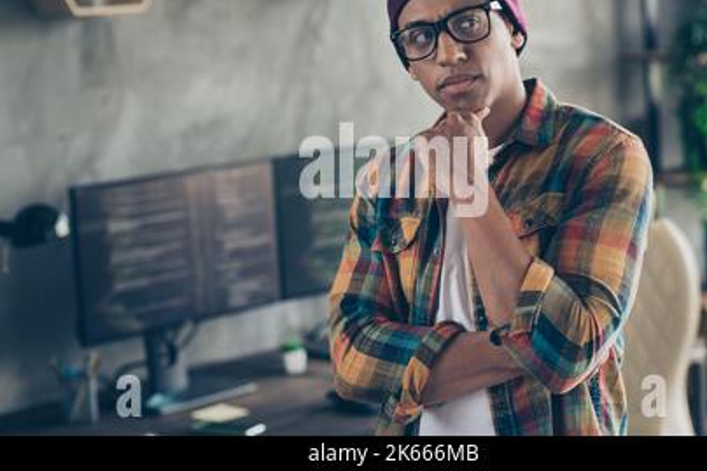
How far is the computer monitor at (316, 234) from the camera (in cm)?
542.3
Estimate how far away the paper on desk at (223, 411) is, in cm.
482.7
